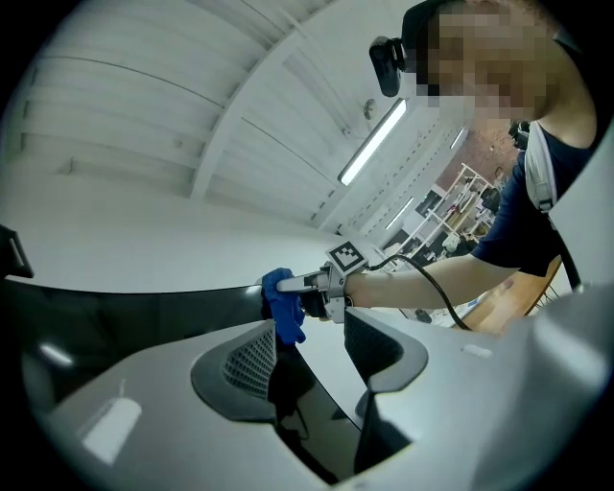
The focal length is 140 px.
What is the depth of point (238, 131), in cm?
90.1
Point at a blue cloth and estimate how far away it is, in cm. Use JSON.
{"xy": [284, 304], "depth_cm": 26.7}
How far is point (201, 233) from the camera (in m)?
0.79
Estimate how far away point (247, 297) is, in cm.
25.3
